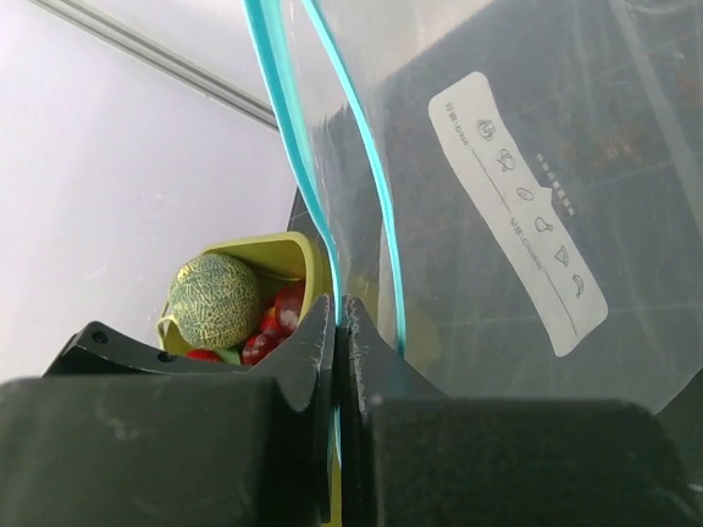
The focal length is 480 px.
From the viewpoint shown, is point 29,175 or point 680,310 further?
point 29,175

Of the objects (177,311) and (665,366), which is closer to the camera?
(665,366)

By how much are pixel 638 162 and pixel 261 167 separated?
2.232 feet

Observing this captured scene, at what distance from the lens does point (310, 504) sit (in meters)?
0.067

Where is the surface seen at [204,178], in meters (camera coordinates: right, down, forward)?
(-0.261, -0.150, 0.840)

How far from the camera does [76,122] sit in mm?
733

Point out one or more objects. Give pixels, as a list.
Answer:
- bag (529, 146)

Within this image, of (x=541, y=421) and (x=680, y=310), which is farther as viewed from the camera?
(x=680, y=310)

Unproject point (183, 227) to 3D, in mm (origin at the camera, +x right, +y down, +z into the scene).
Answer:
(-286, -61, 808)

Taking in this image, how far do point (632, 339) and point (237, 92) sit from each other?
78.2 cm

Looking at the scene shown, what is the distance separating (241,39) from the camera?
753mm

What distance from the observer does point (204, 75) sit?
0.846 meters

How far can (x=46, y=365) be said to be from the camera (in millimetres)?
670

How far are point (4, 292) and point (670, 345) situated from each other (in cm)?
76.8

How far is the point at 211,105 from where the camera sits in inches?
34.13

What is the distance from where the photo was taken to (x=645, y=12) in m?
0.394

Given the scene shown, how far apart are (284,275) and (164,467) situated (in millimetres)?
581

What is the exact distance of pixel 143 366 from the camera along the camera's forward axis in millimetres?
228
